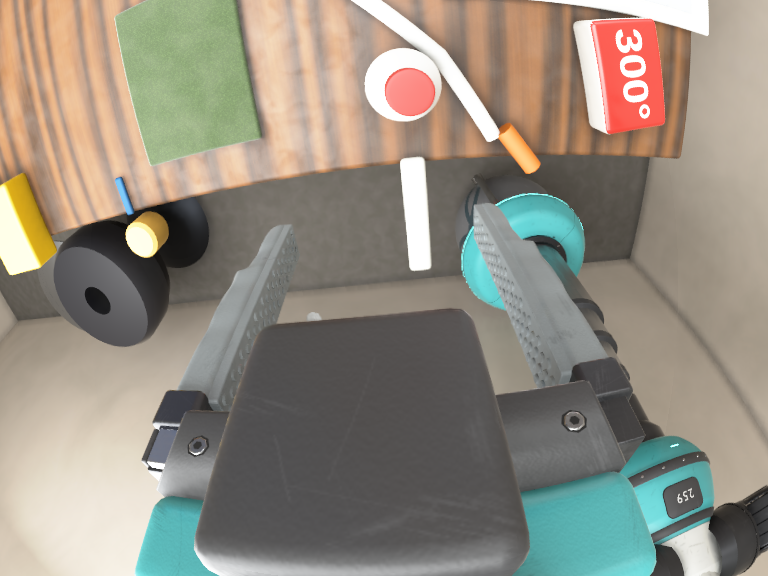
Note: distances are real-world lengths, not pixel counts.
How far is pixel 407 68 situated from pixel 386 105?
0.051 meters

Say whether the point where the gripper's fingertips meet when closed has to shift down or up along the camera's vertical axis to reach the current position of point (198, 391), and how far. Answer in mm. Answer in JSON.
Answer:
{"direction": "down", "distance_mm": 51}

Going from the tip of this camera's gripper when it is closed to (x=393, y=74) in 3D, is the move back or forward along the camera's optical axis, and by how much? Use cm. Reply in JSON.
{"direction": "forward", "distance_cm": 2.6}

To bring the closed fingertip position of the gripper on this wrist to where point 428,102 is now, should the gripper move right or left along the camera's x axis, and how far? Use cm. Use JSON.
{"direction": "right", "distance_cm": 2.6}

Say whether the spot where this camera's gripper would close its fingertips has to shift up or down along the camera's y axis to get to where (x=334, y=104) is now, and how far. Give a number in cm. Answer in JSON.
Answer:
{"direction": "up", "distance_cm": 18.7}

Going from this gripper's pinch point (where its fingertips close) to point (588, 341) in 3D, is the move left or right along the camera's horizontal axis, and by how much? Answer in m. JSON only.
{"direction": "right", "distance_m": 0.051}

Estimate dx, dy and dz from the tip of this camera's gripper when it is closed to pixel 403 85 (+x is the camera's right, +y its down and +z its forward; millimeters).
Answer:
(11, -91, 29)

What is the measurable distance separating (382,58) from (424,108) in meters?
0.069

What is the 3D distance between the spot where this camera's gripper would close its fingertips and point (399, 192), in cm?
110.1

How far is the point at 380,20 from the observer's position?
33.1 centimetres

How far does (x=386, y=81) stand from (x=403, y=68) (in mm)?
14

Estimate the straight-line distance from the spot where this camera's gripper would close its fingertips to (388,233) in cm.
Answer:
116.1

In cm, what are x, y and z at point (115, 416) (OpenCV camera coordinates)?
(-89.1, 42.6, 97.1)

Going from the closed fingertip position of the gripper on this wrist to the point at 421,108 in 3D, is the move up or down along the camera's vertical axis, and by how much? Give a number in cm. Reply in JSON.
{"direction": "up", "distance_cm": 8.0}

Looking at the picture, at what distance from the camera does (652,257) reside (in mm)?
1209

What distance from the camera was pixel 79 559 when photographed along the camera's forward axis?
0.555 meters

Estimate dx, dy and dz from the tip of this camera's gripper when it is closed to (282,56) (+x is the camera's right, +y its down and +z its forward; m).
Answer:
(-0.116, -0.237, 0.194)

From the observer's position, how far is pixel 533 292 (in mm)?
103

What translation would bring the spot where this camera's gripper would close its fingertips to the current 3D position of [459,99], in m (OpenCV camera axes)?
(0.088, -0.194, 0.227)

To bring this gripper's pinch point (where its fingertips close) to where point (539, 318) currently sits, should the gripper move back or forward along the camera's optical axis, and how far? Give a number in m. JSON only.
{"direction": "back", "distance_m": 0.073}
